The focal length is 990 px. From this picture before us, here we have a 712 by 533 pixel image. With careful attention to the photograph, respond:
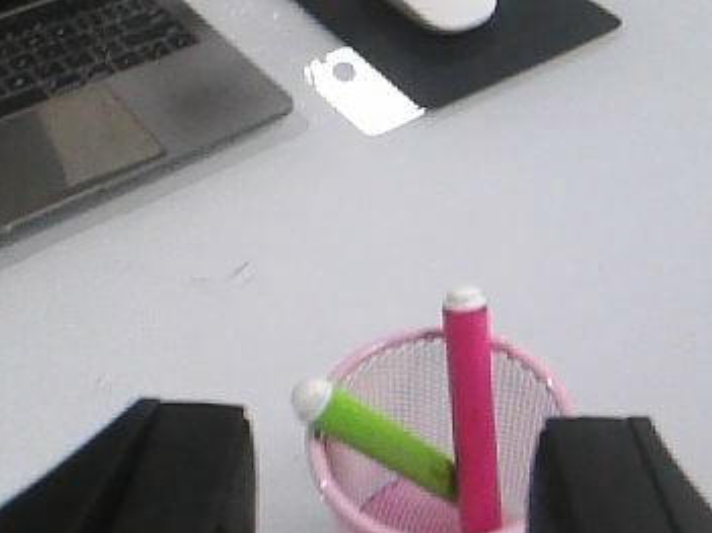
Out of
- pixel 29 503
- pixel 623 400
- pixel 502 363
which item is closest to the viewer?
pixel 29 503

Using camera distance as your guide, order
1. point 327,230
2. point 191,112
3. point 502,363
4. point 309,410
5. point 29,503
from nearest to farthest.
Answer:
point 29,503 → point 309,410 → point 502,363 → point 327,230 → point 191,112

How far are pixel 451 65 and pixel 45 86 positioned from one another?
0.809 feet

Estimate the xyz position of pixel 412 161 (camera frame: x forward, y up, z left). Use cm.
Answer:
(56.3, 6.0, -3.2)

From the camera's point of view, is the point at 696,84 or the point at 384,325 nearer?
the point at 384,325

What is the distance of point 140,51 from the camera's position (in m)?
0.629

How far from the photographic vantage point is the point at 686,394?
0.447 m

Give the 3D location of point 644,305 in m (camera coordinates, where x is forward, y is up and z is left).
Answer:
(0.482, -0.019, -0.141)

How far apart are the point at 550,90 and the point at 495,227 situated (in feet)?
0.410

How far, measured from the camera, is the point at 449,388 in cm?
34.4

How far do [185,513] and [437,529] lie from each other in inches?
12.37

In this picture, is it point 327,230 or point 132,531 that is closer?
point 132,531

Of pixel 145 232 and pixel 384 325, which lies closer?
pixel 384 325

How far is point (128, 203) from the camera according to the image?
0.549m

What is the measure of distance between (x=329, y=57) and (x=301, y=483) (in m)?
0.307

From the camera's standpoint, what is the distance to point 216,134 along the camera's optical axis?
22.52 inches

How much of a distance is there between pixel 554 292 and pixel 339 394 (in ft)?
0.677

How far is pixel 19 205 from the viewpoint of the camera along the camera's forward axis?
1.764ft

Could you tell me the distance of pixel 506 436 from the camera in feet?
1.186

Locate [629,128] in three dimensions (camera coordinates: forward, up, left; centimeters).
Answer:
(57.3, 8.1, -16.0)

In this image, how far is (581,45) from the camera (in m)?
0.629

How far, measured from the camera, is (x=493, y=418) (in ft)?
1.146

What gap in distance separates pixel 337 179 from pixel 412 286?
0.297 ft
